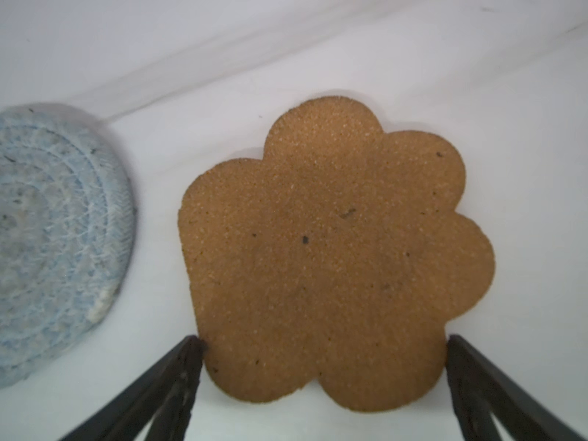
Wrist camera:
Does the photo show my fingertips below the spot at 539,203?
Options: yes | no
yes
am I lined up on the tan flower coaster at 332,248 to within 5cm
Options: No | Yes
Yes
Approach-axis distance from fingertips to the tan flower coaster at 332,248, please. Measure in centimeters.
1.8cm
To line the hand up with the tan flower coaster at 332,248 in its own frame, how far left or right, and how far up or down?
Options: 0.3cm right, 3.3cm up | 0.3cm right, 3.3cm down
0.3cm right, 3.3cm up
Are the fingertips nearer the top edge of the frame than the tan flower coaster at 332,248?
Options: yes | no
no
